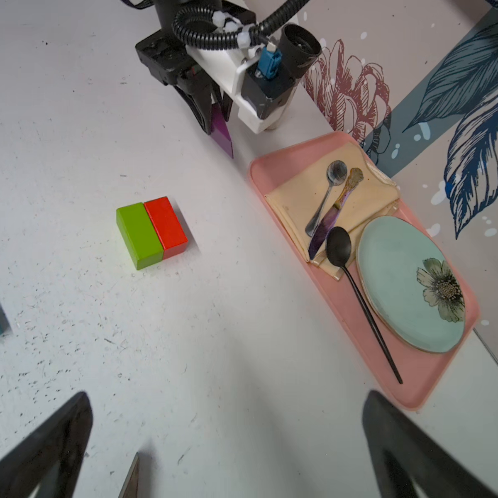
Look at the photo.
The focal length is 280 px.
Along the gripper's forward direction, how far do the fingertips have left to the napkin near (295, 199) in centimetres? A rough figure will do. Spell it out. thirty-four centimetres
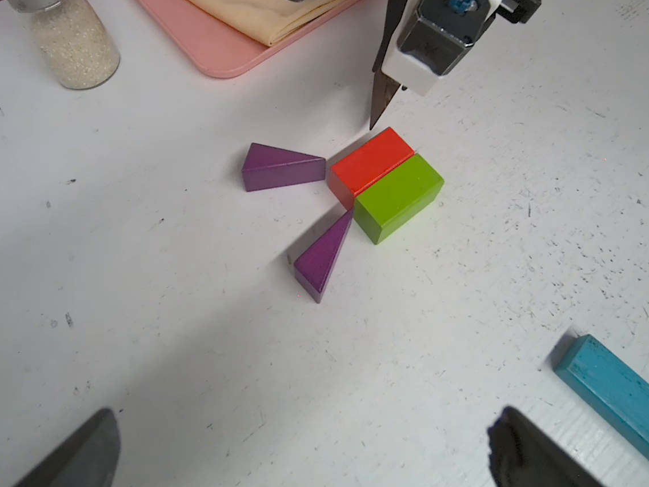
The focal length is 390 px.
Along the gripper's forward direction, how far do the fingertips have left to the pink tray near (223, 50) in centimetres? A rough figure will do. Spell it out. thirty-four centimetres
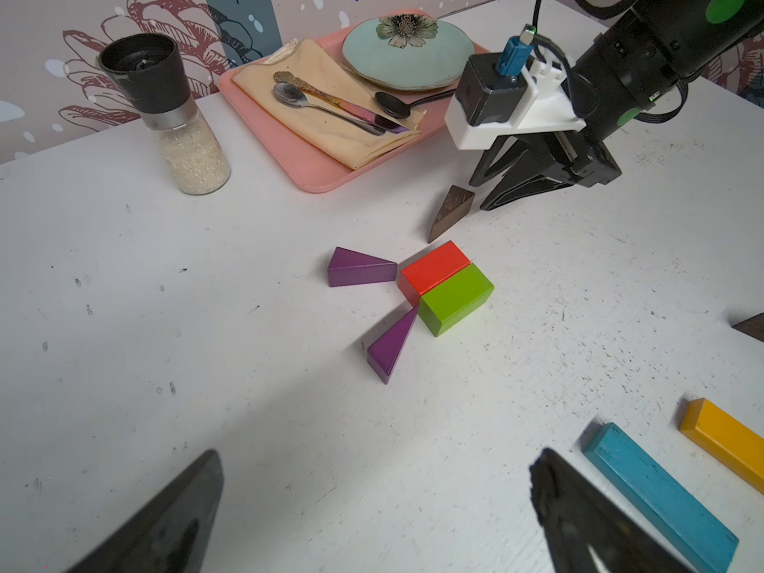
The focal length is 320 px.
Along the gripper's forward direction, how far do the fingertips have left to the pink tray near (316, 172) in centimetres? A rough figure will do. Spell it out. thirty-three centimetres
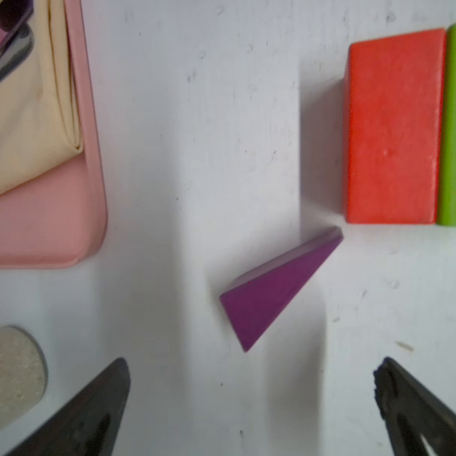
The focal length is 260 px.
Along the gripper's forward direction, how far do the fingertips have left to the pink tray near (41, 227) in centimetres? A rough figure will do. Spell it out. nine centimetres
